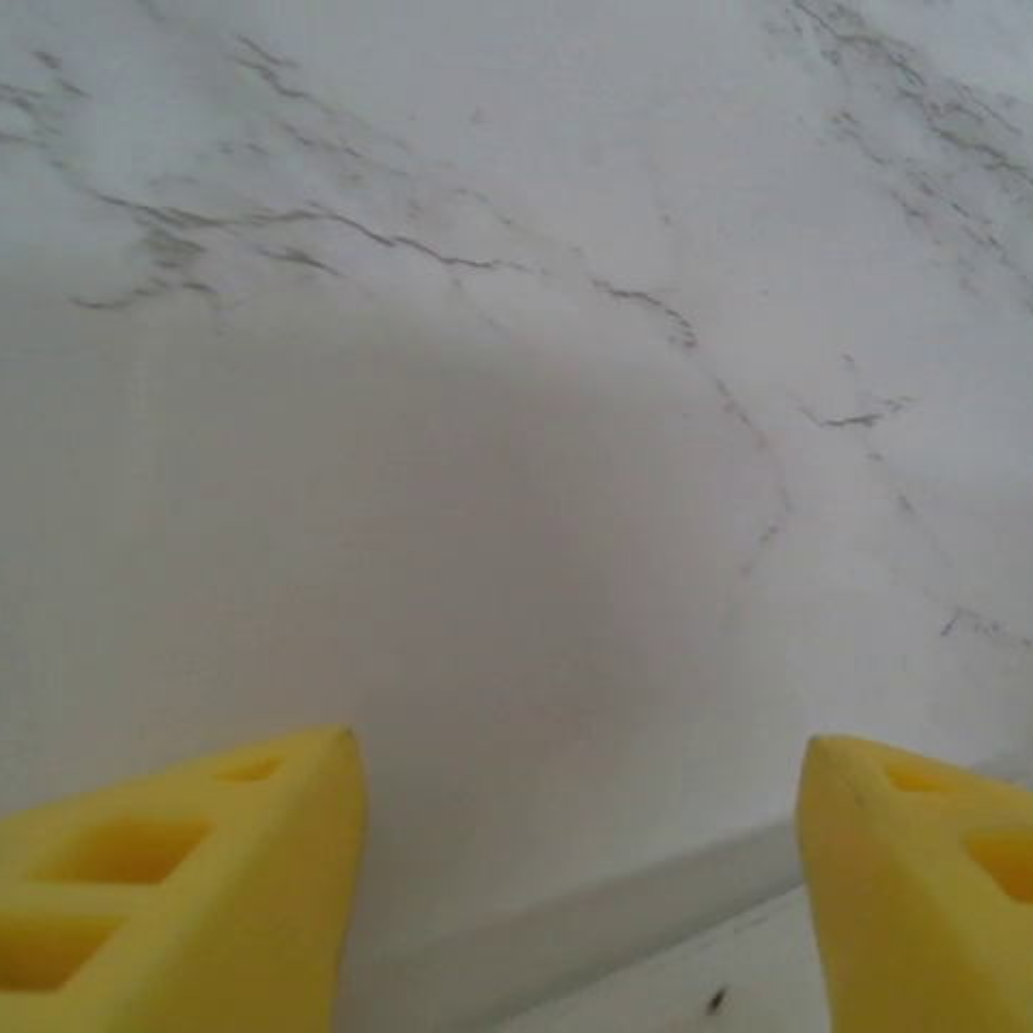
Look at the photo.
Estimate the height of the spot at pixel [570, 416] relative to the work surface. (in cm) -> 0.0 cm
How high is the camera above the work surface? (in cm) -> 10.0 cm
